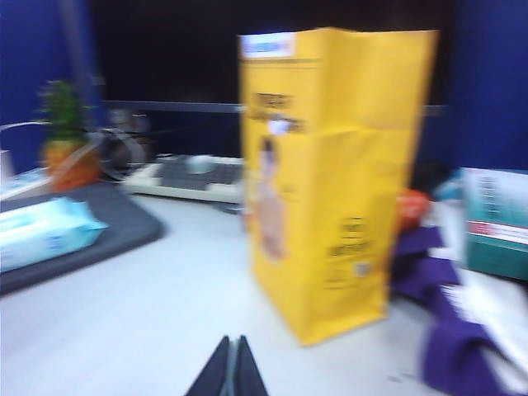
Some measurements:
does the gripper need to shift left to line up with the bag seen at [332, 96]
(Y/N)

N

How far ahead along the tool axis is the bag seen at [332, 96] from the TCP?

About 223 mm.

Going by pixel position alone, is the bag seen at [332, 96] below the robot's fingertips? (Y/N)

N.

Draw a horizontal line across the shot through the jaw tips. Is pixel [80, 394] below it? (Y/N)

Y.

